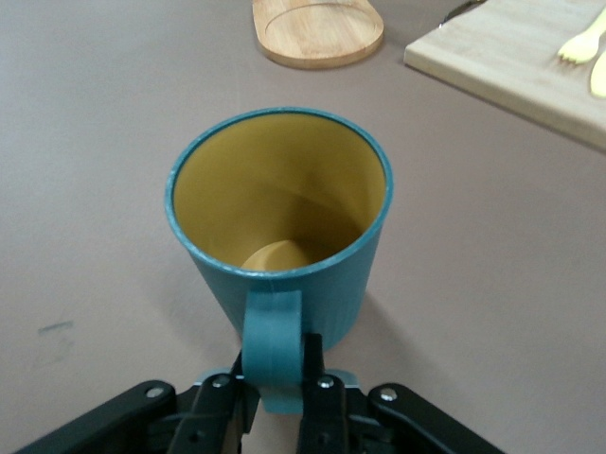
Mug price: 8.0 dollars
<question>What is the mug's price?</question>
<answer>The mug's price is 8.0 dollars.</answer>
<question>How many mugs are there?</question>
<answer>Just one</answer>
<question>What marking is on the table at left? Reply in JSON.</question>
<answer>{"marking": "dark smudge"}</answer>
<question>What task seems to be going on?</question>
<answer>The gripper seems to be grasping a mug by its handle.</answer>
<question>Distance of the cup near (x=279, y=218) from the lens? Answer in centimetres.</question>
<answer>~19.5 cm</answer>
